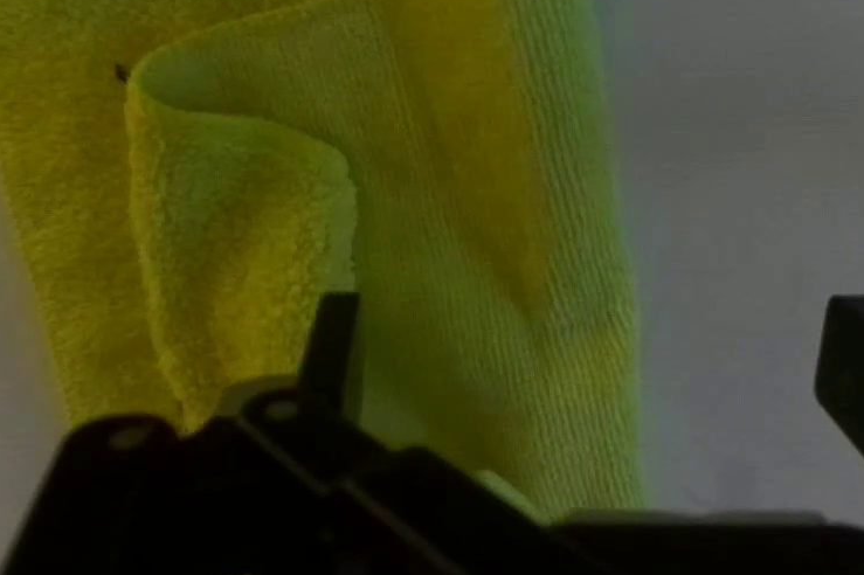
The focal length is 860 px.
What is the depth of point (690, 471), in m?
0.23
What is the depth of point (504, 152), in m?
0.20
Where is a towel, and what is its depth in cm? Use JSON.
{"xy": [295, 97], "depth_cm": 20.3}
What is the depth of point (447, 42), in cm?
19.1
